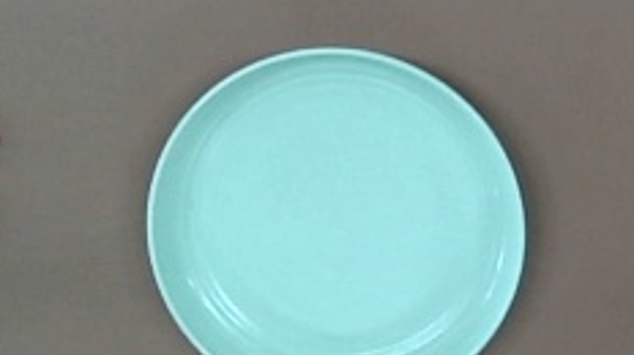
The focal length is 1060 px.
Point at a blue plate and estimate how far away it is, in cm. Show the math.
Location: (332, 203)
Opposite edges: (148, 229), (523, 229)
Size in the image = 523 - 148 = 375 px
Physical size ~ 19.8 cm
Distance from the camera = focal length * physical size / size in the image = 1060 * 19.8 / 375 = 56.0 cm
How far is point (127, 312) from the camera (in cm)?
59.5
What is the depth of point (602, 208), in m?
0.573
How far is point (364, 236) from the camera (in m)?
0.577
